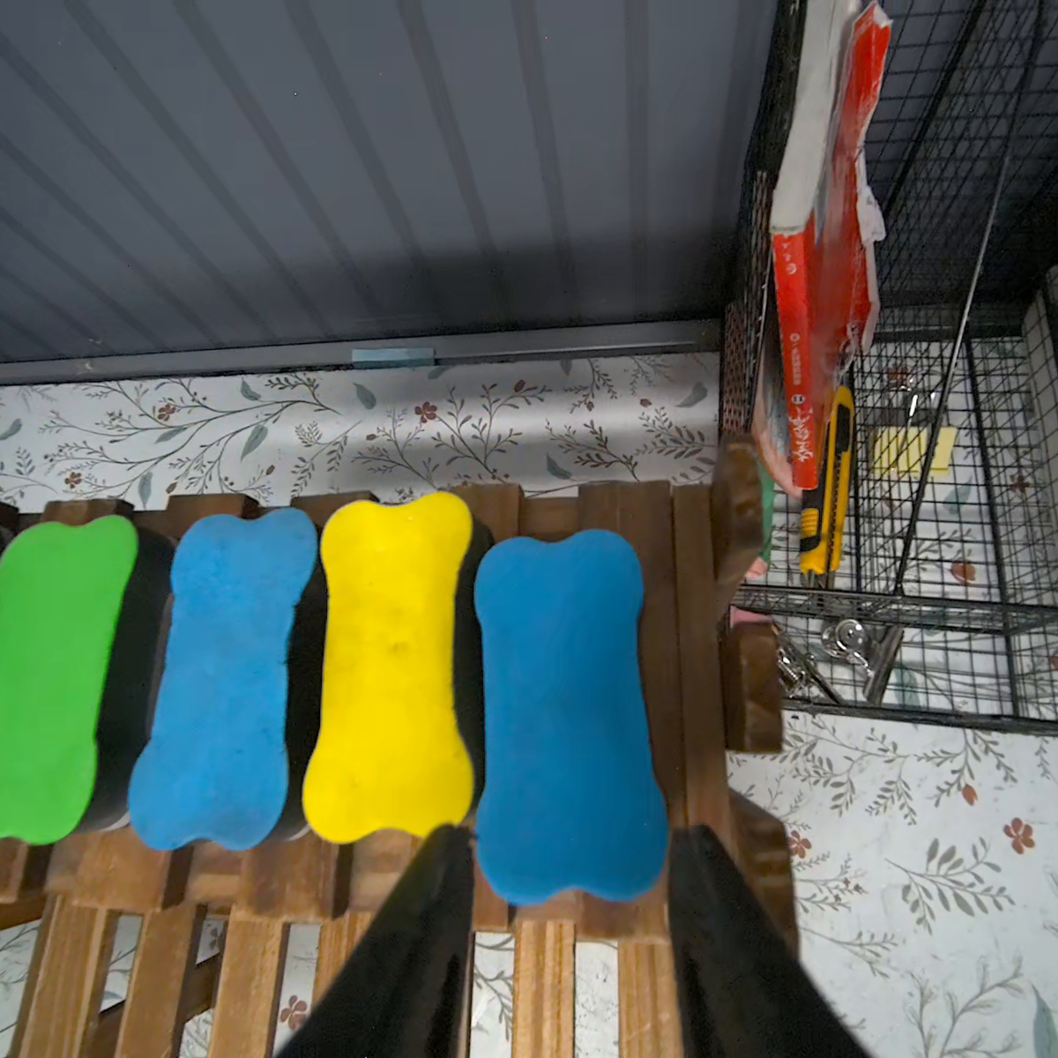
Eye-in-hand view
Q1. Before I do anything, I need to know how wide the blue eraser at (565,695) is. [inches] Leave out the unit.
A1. 1.4

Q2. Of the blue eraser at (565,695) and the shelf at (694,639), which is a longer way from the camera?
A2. shelf

